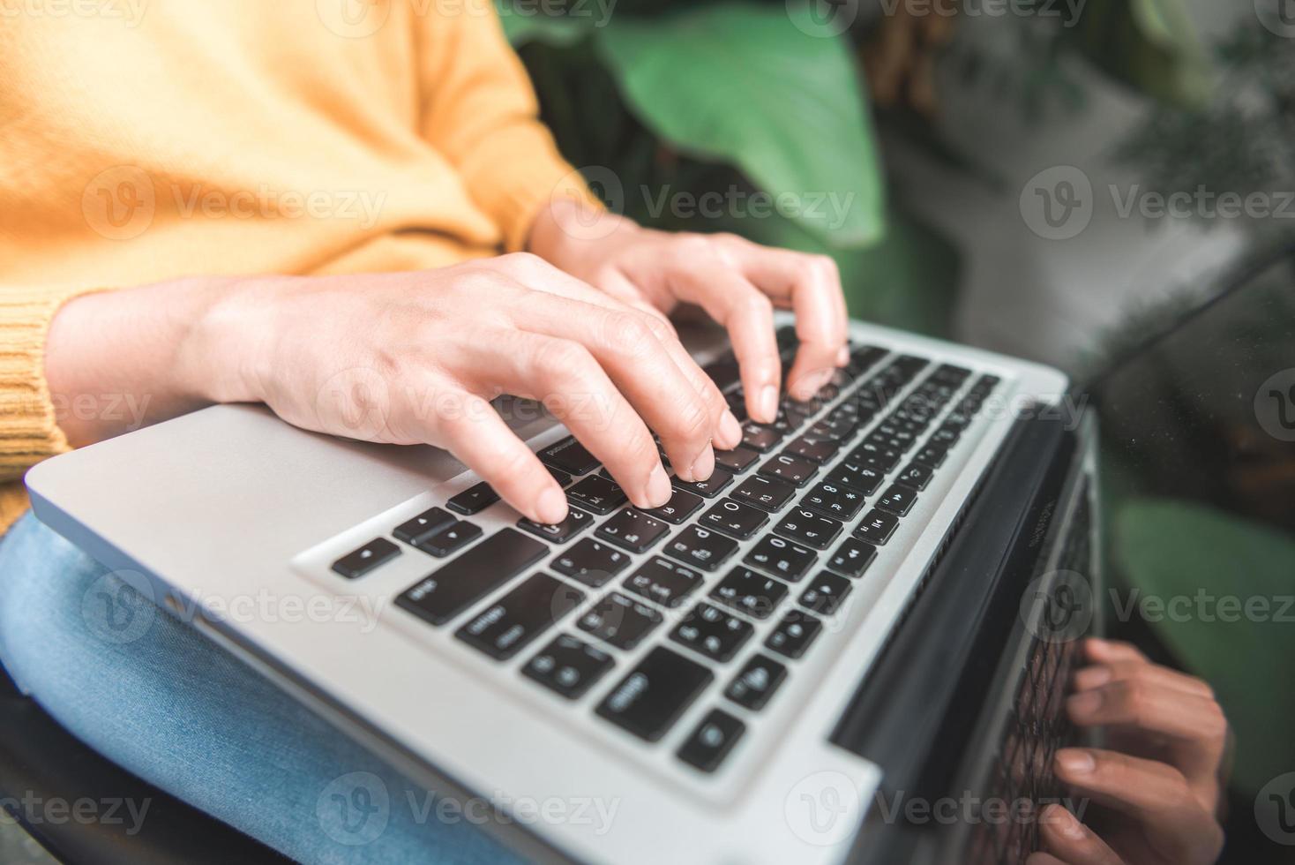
Can you tell how far the black key at (x=472, y=575) is from the camera?
Approximately 9.8 inches
What is the true 3D distance from the black key at (x=472, y=575) to the laptop keyboard at (x=696, y=551)?
Approximately 2.7 inches
